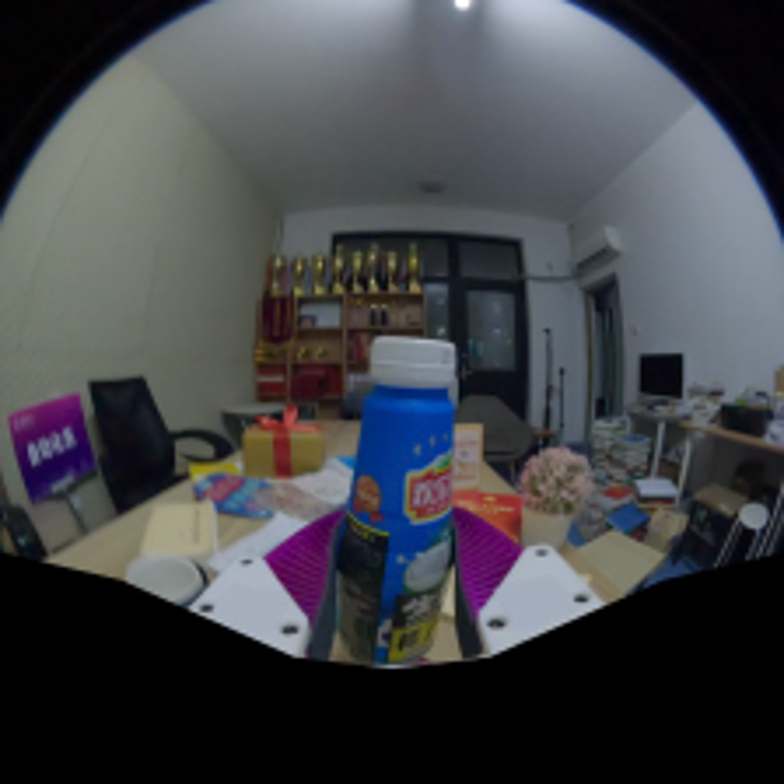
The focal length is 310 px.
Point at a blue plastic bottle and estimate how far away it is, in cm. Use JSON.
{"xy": [404, 491], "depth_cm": 9.9}
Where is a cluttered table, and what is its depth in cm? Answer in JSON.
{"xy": [194, 533], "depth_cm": 37.0}
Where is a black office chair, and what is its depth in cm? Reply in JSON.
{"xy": [148, 435], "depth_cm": 119.4}
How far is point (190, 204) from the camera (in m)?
1.592
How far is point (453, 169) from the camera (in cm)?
244.7
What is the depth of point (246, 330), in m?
2.886
